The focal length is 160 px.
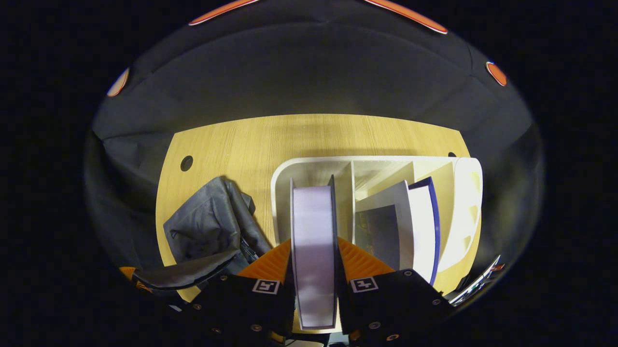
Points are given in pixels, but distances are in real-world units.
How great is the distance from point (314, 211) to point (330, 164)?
6.5 centimetres

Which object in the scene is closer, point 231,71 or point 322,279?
point 322,279

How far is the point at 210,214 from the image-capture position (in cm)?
27.6

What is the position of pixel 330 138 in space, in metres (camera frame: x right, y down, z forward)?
(0.051, -0.111, 0.378)

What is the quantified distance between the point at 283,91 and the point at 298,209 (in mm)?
293

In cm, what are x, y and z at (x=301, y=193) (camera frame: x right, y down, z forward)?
(-0.8, 1.6, 13.5)

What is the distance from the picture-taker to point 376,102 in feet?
1.062

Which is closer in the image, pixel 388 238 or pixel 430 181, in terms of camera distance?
pixel 430 181

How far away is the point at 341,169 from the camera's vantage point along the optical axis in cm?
18.3

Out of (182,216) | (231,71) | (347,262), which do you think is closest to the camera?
(347,262)

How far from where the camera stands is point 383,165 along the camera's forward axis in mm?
171

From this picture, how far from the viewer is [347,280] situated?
2.88 inches

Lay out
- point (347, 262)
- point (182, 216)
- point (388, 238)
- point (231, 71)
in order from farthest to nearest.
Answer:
point (182, 216) → point (231, 71) → point (388, 238) → point (347, 262)

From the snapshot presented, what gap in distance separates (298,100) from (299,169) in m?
0.251

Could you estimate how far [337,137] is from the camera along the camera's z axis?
37.9 cm

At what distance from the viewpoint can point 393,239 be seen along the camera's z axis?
0.379 ft

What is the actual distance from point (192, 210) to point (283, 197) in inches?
10.81

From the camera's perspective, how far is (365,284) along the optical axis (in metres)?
0.061

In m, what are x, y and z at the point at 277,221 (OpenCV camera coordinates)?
(-0.035, 0.055, 0.159)

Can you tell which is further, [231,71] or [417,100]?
[417,100]

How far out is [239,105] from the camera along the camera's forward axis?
0.326 meters

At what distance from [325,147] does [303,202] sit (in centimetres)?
26.6

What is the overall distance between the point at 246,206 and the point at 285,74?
0.318 m
